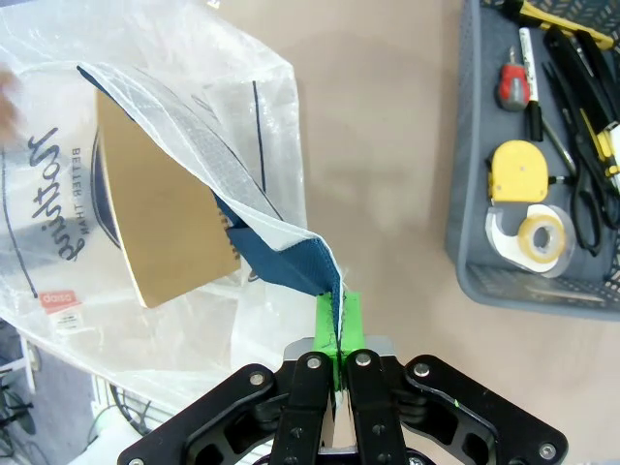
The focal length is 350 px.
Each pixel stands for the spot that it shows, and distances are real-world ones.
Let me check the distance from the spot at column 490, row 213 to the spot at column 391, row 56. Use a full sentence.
Taking depth into account, the spot at column 490, row 213 and the spot at column 391, row 56 are 7.9 inches apart.

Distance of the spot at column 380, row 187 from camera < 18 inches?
Yes

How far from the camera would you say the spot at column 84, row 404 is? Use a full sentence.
The camera sees the spot at column 84, row 404 at a depth of 68.5 inches.

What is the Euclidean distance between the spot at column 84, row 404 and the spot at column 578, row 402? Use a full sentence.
The distance of the spot at column 84, row 404 from the spot at column 578, row 402 is about 96.4 inches.

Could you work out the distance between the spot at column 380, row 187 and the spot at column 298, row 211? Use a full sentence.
A straight line from the spot at column 380, row 187 to the spot at column 298, row 211 would be 3.5 inches long.

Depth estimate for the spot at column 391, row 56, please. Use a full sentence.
The spot at column 391, row 56 sits 13.5 inches from the camera.

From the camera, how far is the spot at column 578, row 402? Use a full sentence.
Looking through the camera, the spot at column 578, row 402 is about 12.4 inches away.

